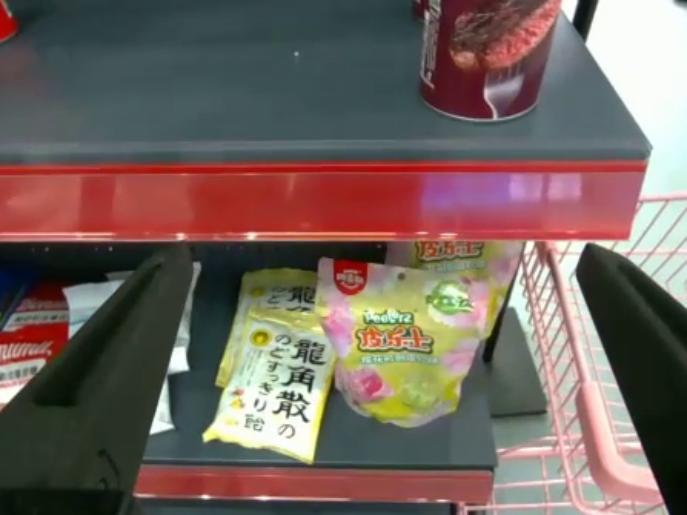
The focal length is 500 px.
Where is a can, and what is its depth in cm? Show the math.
Position in the image: (487, 36)
Endpoints: (421, 60), (546, 60)
Size in the image = 546 - 421 = 125 px
Real size ≈ 6.0 cm
Depth = focal length * real size / size in the image = 500 * 6.0 / 125 = 24.0 cm
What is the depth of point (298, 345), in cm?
63.8
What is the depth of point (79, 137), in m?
0.262
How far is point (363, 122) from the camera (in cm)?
26.2
